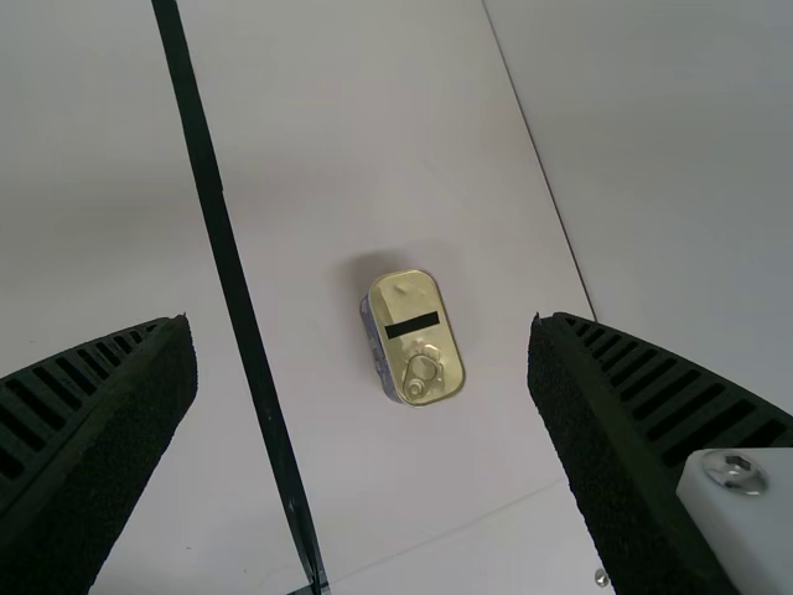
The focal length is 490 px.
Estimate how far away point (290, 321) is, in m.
0.38
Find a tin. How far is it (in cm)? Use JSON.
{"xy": [419, 335], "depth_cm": 36.5}
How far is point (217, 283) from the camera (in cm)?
37.5
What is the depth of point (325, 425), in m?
0.38
